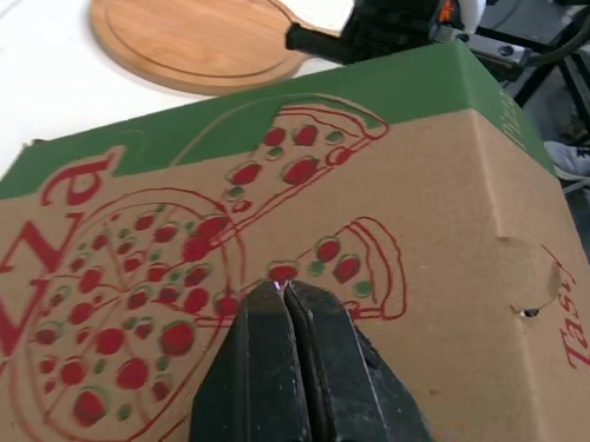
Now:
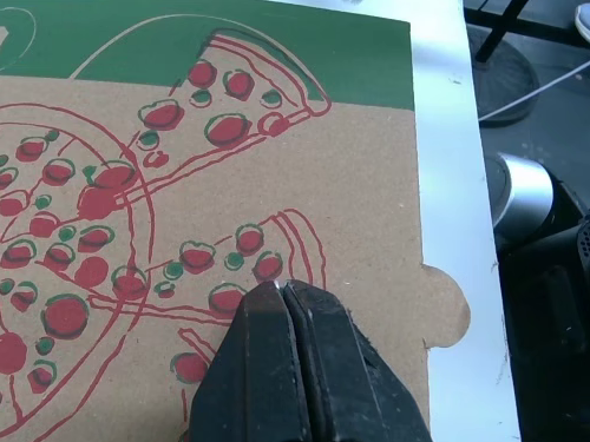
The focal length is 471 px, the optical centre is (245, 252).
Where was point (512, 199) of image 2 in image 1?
hidden
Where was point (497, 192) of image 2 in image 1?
hidden
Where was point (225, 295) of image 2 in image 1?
hidden
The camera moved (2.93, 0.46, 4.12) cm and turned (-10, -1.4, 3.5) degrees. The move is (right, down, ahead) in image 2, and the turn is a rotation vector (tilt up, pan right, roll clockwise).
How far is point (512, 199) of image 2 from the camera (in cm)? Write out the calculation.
Match in image 1: hidden, so can't triangulate
Depth ~ 31.9 cm
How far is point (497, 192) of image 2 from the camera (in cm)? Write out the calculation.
Match in image 1: hidden, so can't triangulate
Depth ~ 32.6 cm
